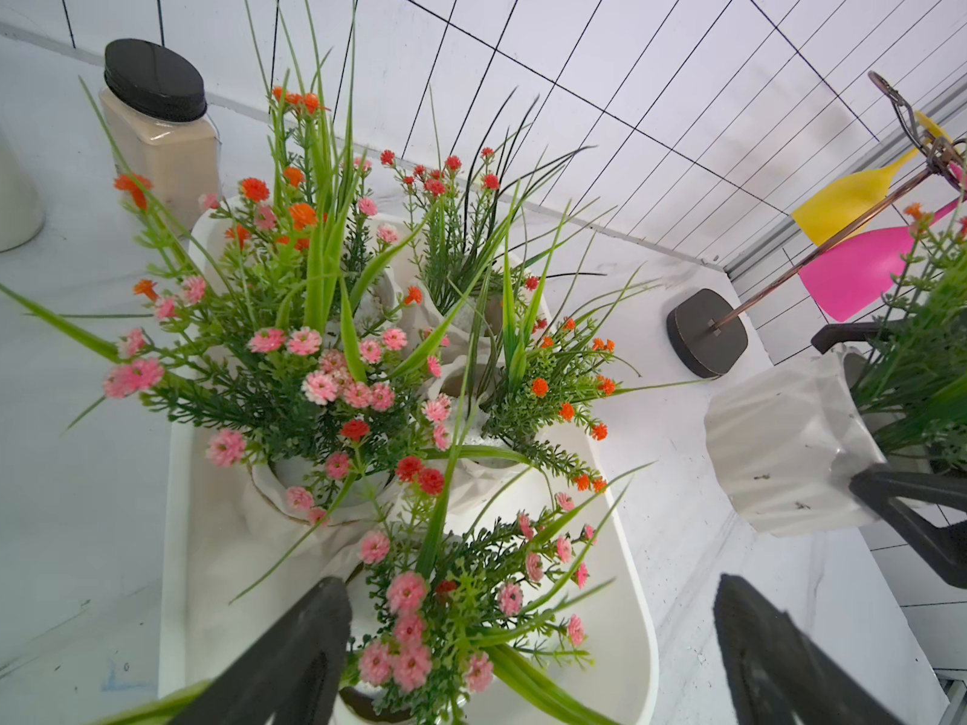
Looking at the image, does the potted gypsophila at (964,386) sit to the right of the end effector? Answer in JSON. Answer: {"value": true}
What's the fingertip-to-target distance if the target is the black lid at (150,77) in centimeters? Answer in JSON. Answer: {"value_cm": 30.2}
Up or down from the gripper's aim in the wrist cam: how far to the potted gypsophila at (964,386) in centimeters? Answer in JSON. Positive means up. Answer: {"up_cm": 0.4}
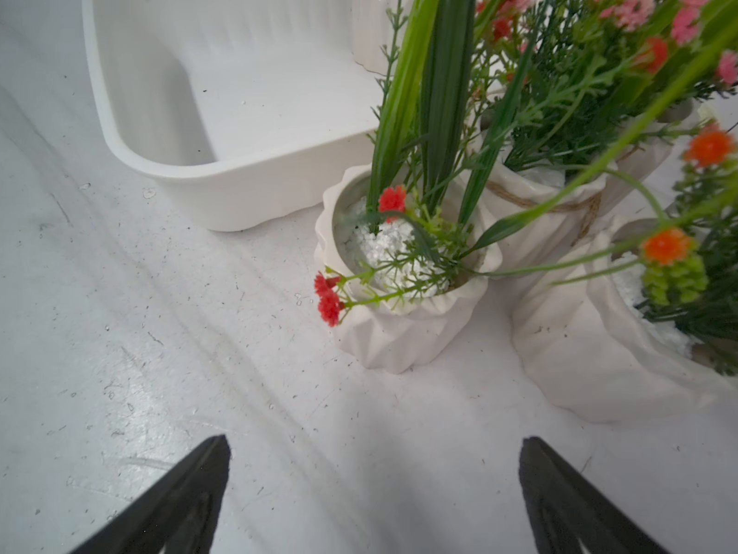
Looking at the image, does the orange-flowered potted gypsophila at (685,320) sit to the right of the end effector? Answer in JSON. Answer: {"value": true}
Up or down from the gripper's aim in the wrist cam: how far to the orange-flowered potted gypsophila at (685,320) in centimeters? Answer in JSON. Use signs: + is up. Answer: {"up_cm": 1.8}
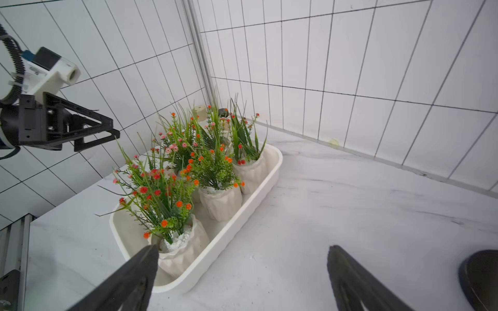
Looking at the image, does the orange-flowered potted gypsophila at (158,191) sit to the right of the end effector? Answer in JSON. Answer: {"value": false}
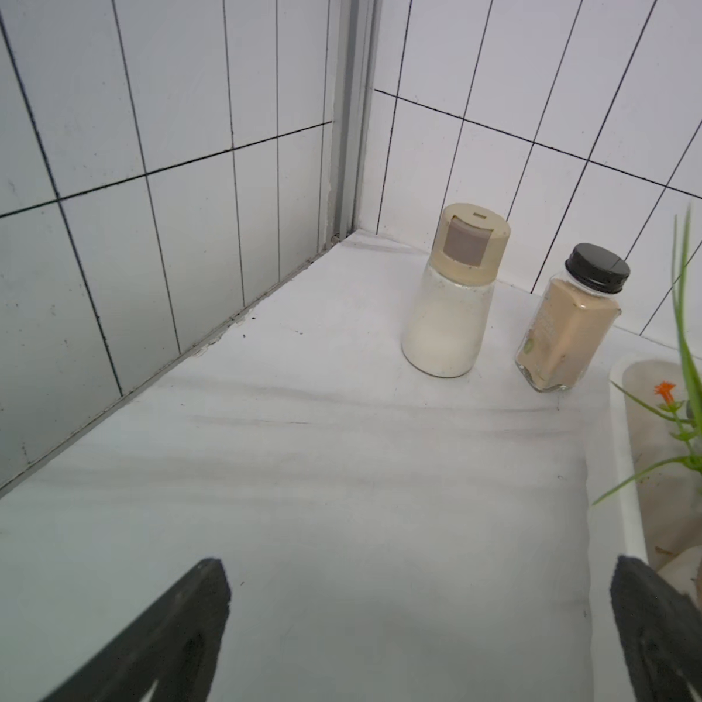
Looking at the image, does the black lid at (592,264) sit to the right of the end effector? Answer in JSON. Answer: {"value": true}
